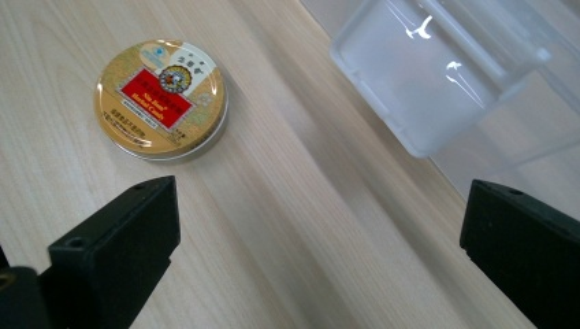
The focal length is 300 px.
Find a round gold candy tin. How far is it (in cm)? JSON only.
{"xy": [160, 93], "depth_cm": 16.0}
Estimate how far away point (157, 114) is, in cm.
15.7
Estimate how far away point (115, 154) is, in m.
0.175
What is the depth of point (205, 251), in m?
0.163
